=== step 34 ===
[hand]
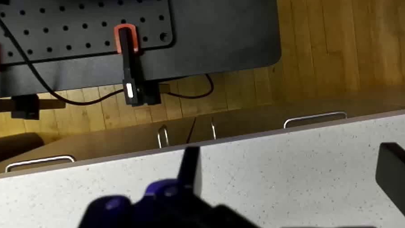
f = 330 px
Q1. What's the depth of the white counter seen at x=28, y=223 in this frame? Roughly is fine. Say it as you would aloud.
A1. Four hundred eight millimetres

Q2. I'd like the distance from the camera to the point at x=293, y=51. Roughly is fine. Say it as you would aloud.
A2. One thousand two hundred forty-eight millimetres

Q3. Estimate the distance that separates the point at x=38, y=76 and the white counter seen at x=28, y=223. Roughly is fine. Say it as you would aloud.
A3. One hundred eighty-six millimetres

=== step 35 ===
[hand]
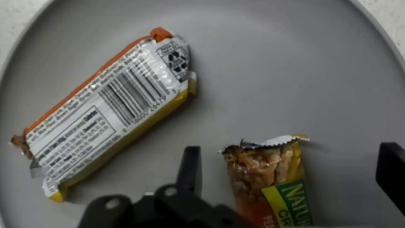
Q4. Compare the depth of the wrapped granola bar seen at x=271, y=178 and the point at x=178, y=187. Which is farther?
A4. The wrapped granola bar seen at x=271, y=178

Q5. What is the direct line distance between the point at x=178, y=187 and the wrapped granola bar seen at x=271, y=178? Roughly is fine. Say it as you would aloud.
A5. Seventy-four millimetres

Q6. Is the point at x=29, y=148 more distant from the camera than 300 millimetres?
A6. Nope

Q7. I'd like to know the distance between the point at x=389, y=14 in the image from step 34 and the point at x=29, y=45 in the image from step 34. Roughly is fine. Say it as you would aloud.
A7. One thousand two hundred sixty-two millimetres

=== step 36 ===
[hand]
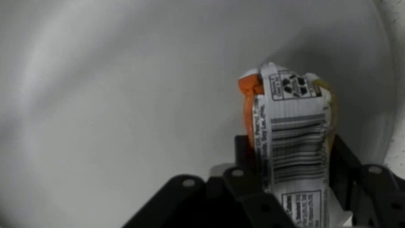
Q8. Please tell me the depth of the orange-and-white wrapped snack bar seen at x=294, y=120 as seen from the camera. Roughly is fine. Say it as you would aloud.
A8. One hundred forty-one millimetres

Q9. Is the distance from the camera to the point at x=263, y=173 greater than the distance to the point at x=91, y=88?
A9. Nope

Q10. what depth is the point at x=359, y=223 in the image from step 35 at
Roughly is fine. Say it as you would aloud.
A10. One hundred ninety-seven millimetres

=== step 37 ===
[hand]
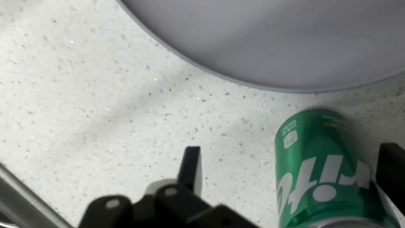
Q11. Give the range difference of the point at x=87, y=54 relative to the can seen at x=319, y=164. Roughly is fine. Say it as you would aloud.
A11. Sixty-four millimetres

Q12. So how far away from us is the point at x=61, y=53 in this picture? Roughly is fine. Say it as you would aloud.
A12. Two hundred thirty millimetres

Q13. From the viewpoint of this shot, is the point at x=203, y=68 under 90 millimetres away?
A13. Nope

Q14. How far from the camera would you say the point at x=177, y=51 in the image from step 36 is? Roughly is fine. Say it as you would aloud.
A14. One hundred ninety-four millimetres

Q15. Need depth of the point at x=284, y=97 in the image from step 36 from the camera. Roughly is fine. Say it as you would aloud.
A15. One hundred forty-one millimetres

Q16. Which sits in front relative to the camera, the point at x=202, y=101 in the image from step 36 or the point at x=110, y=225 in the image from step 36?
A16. The point at x=202, y=101 in the image from step 36

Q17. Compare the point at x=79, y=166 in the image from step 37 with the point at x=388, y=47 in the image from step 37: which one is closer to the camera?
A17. The point at x=388, y=47 in the image from step 37

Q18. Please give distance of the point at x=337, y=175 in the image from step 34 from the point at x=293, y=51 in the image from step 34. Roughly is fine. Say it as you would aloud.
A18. Nine hundred twenty-six millimetres

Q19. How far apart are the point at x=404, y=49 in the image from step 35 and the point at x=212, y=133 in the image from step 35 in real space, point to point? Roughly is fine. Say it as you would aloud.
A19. One hundred twenty-five millimetres

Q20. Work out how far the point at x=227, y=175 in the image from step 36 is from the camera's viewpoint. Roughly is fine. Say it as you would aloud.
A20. One hundred twenty-five millimetres

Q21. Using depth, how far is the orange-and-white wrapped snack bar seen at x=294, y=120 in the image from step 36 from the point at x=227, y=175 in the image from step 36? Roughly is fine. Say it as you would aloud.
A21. Forty-one millimetres

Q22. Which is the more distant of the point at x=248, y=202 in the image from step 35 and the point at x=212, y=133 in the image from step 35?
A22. The point at x=212, y=133 in the image from step 35

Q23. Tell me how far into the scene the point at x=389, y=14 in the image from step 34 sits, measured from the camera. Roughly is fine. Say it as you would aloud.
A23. One thousand two hundred twenty-nine millimetres

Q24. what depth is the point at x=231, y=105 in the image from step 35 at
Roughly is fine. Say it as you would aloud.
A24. Two hundred two millimetres

